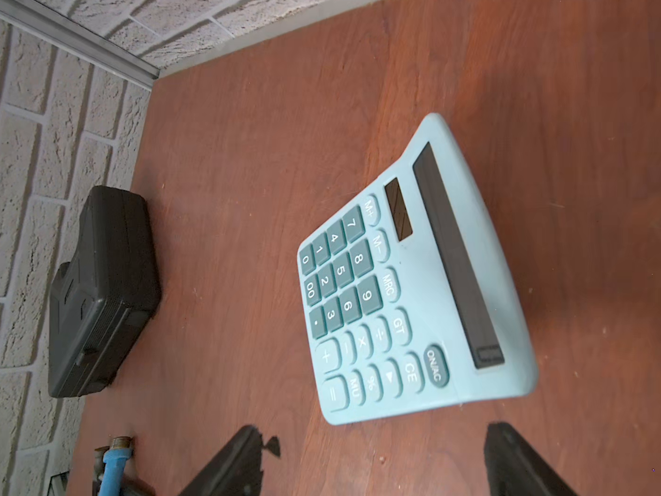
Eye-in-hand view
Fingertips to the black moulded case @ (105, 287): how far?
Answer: Around 413 millimetres.
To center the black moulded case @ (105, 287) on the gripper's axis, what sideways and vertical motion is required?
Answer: Left 315 millimetres, down 98 millimetres.
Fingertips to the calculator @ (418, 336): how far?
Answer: Around 60 millimetres.
